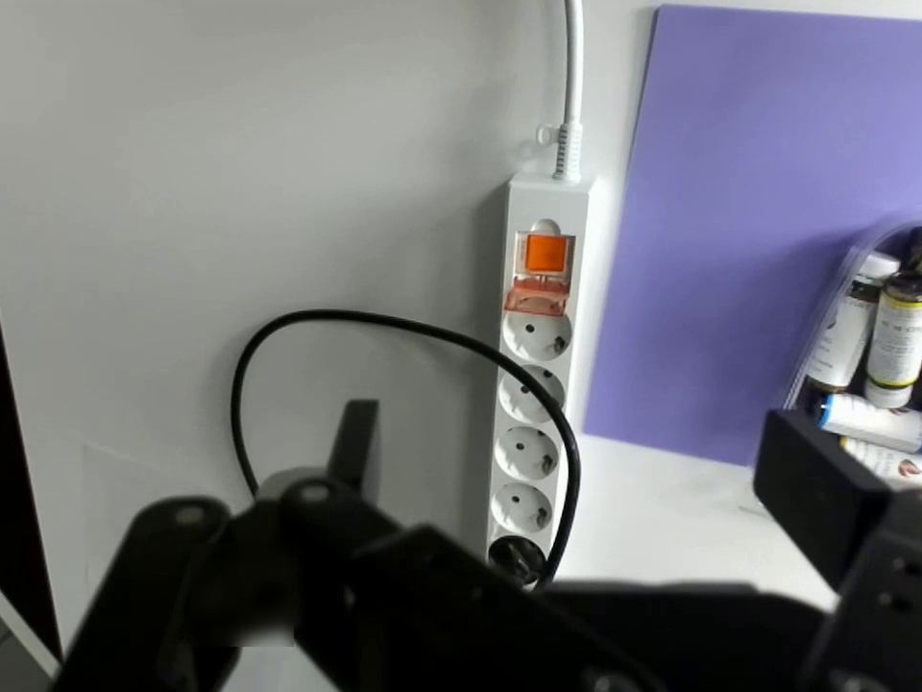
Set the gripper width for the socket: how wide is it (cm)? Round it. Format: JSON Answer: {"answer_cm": 4}
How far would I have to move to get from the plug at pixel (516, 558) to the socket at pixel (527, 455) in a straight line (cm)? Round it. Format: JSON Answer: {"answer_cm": 9}
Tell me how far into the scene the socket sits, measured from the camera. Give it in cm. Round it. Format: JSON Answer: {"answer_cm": 46}
